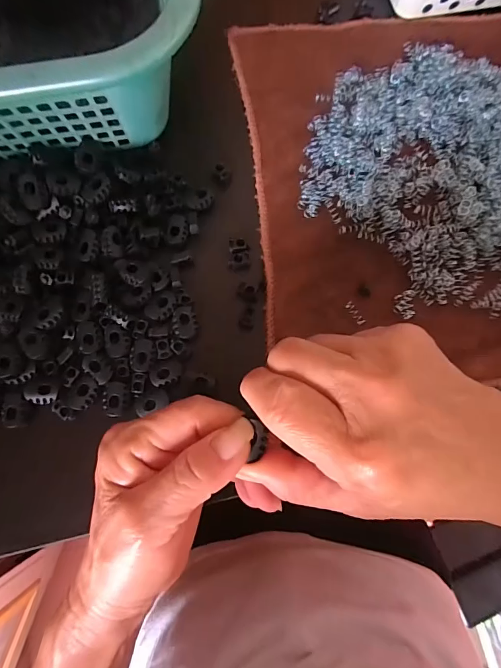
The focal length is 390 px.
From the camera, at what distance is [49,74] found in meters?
0.185

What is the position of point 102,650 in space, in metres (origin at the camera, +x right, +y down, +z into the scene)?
(-0.072, 0.153, 0.186)

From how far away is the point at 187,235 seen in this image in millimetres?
270

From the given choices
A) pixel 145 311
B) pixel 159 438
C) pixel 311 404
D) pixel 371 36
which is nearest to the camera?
pixel 311 404

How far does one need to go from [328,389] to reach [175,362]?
0.126 meters

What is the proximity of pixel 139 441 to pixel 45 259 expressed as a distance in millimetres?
148

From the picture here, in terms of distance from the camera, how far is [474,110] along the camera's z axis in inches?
11.15

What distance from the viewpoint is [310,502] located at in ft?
0.567

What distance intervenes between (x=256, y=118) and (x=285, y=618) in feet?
1.216

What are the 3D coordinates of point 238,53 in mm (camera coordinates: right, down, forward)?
(-9, -221, 304)

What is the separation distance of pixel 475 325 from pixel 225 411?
0.619 ft

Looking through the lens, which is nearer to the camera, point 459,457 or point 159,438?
point 459,457

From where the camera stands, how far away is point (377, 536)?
15.92 inches

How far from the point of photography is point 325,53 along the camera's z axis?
305 mm

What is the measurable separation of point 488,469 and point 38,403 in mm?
245

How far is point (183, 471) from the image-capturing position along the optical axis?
0.165m

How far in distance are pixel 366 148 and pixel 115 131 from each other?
0.573 ft

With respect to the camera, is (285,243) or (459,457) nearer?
(459,457)

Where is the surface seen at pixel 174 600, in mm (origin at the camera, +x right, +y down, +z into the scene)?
(-66, 231, 334)

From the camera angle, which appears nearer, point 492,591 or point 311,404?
point 311,404

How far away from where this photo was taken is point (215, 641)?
281 millimetres

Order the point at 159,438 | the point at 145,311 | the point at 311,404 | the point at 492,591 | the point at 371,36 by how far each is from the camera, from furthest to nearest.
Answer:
the point at 492,591 > the point at 371,36 > the point at 145,311 > the point at 159,438 > the point at 311,404

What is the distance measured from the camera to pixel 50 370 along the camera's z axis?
24.8 cm
